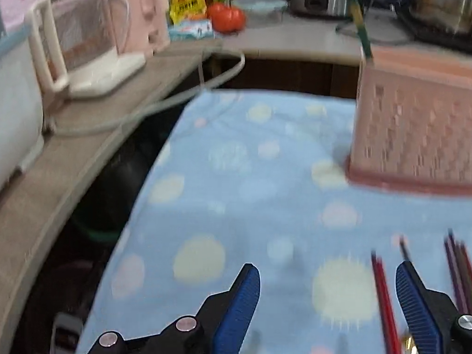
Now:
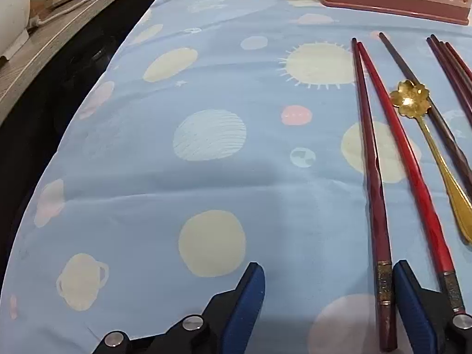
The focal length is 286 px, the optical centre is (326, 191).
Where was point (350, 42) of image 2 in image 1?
[371, 257]
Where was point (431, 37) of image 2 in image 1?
[449, 236]
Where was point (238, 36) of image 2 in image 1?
[264, 234]
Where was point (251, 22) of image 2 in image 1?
[276, 211]
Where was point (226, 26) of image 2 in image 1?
[251, 212]
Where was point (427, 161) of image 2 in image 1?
out of view
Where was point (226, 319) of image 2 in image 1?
on the gripper
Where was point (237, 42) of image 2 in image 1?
[263, 245]
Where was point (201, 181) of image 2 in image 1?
out of view
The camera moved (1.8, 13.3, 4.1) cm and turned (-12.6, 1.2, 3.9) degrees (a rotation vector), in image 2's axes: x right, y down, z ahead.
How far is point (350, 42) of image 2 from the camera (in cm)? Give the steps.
In image 1: (371, 257)
Lens distortion: too large to triangulate
Depth ≈ 23.0 cm
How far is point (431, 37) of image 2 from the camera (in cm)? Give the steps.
In image 1: (449, 236)
Lens distortion: too large to triangulate
Depth ≈ 24.6 cm
